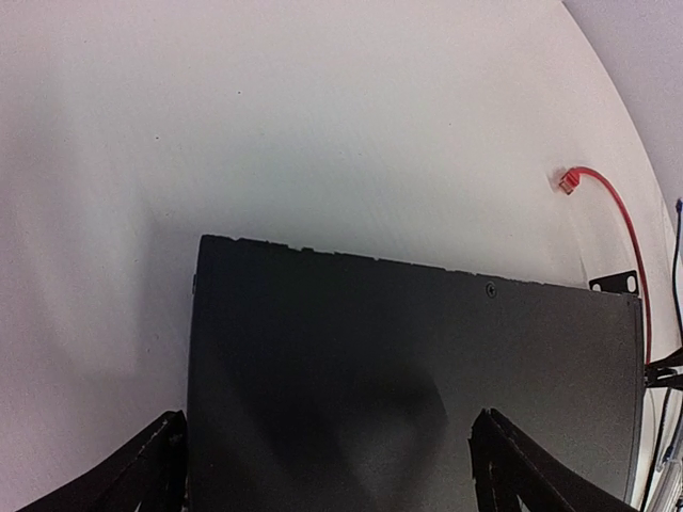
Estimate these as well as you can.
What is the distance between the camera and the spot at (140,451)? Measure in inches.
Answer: Estimated at 2.7 in.
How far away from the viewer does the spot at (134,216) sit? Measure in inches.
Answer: Close to 4.7 in.
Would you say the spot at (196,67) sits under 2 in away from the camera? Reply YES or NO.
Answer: NO
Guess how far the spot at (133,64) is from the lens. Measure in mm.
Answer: Its depth is about 130 mm.
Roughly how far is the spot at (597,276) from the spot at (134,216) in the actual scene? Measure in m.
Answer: 0.324 m or so.
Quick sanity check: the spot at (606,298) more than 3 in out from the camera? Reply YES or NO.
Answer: YES
